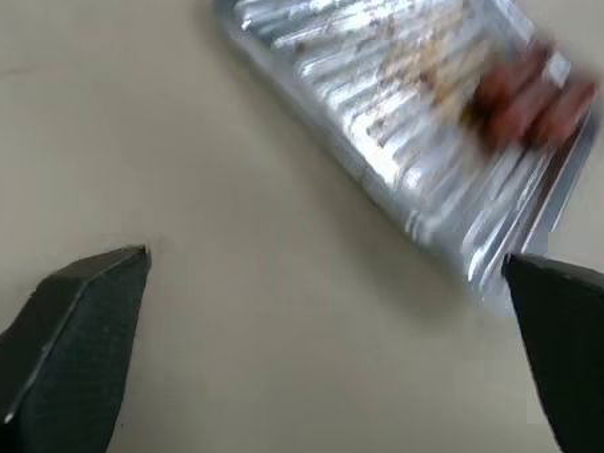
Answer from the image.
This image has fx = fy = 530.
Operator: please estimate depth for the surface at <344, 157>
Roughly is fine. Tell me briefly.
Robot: Maybe 0.17 m.
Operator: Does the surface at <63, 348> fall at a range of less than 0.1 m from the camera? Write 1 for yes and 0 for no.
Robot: 1
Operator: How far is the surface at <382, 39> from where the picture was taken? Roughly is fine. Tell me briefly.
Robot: 0.22 m, roughly.
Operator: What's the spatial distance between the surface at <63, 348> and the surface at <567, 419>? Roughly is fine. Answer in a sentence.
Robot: They're about 0.07 m apart.
